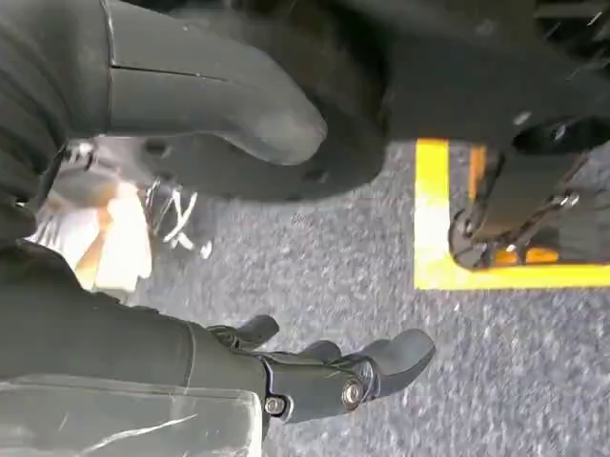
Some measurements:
What's the depth of the point at (394, 434) in this frame? [centimetres] -> 66.4 centimetres.
Can you tell if the point at (382, 320) is closer to the camera than the point at (573, 413)? (yes/no) -> No.
Camera-to-point at (259, 244) range? [centimetres] -> 100.9 centimetres.
